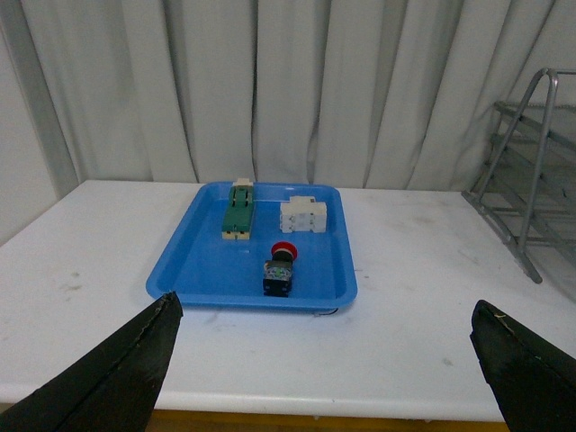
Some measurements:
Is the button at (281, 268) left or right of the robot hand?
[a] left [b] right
a
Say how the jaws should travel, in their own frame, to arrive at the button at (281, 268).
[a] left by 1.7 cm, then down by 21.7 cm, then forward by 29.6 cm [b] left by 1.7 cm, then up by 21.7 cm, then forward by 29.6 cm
a
